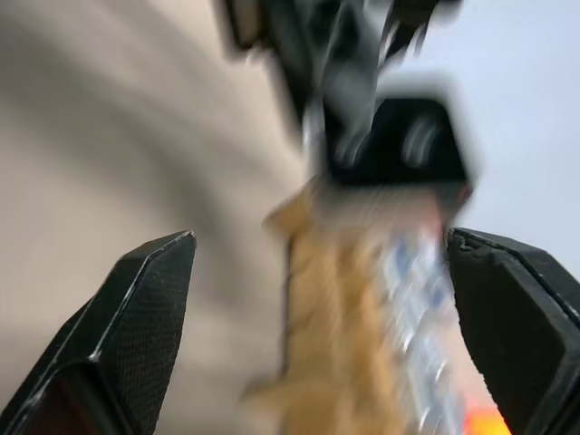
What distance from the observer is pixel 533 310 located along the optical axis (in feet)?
0.204

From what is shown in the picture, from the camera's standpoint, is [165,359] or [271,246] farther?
[271,246]

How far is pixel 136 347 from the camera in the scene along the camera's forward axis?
65 millimetres

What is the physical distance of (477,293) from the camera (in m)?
0.082

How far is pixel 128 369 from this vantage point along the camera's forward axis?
0.062 m

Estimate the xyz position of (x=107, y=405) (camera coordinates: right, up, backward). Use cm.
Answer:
(-2.9, -3.1, -5.8)

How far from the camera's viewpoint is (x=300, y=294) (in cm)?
23.6

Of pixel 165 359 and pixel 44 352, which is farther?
pixel 165 359

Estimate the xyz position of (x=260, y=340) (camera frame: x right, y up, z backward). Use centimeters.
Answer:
(-1.5, -7.1, -20.7)

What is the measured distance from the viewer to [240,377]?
0.592ft

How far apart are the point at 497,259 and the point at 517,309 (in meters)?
0.011

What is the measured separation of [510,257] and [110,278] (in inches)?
3.14

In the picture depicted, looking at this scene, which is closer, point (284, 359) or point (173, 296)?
point (173, 296)

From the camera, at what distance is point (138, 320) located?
65mm

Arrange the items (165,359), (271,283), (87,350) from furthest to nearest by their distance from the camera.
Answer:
(271,283) → (165,359) → (87,350)

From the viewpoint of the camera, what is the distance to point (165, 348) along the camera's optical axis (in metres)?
0.078

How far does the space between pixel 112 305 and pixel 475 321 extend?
77 mm

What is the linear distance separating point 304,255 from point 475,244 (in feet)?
0.568

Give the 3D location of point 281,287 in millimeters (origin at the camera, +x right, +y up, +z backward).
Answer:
(-3, -49, -252)

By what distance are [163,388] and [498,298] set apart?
2.86 inches

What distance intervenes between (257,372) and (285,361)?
0.024 meters

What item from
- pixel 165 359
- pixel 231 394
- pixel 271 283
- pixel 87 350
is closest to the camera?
pixel 87 350

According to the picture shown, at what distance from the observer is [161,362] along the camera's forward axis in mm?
75
